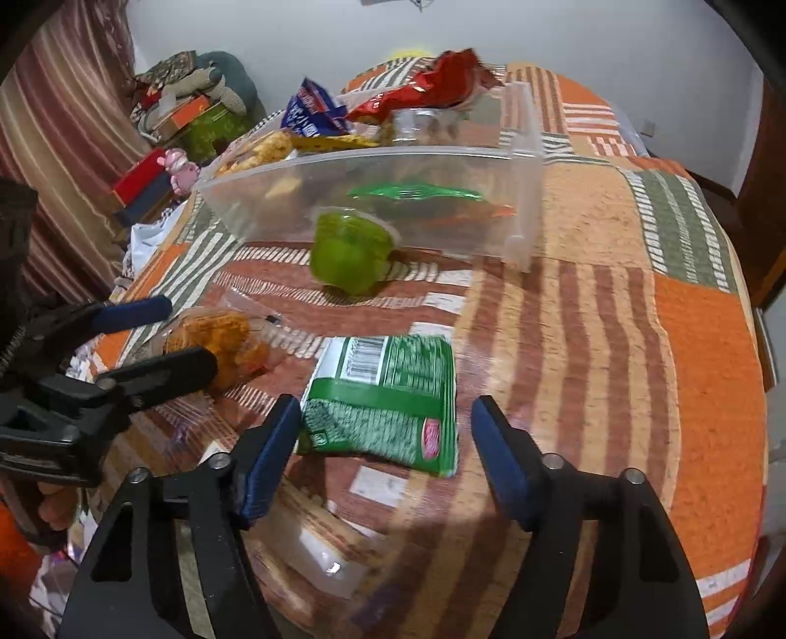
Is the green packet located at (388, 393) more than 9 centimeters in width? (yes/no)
No.
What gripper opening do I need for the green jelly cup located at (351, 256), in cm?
~5.0 centimeters.
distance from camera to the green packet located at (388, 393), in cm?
~11.3 centimeters.
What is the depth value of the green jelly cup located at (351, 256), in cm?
~16.6 centimeters.
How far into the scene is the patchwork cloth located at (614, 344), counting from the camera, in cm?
~11.9 centimeters.
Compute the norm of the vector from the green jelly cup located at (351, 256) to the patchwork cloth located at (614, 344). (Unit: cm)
~14.9 centimeters.
